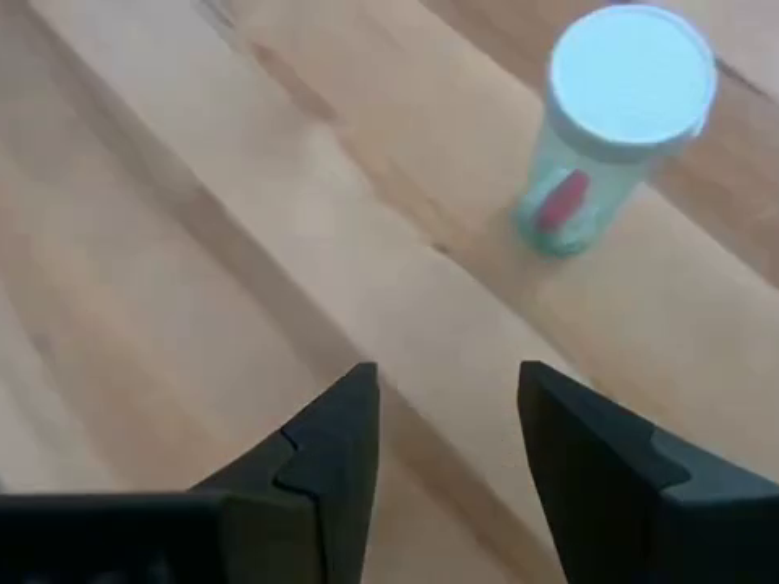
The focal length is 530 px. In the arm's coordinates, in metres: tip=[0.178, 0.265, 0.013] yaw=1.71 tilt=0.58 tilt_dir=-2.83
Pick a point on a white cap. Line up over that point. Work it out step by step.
White cap: at (633, 78)
Where the gripper would land: (461, 387)
Gap right in the image ≈ 0.029 m
Gap up in the image ≈ 0.045 m
Image right, in the arm's axes = (cos(yaw), sin(yaw)) = (cos(1.71), sin(1.71)) = (-0.139, 0.990)
Image up, in the arm's axes = (-sin(yaw), cos(yaw)) = (-0.990, -0.139)
Move = gap right · image right + gap up · image up = 0.029 · (-0.139, 0.990) + 0.045 · (-0.990, -0.139) = (-0.049, 0.022) m
Goal = tip + move = (0.178, 0.265) + (-0.049, 0.022) = (0.129, 0.287) m
Distance to move = √((-0.049)² + 0.022²) = 0.054 m
Lined up before the move (within 0.02 m)? 0.054 ≥ 0.02, so no
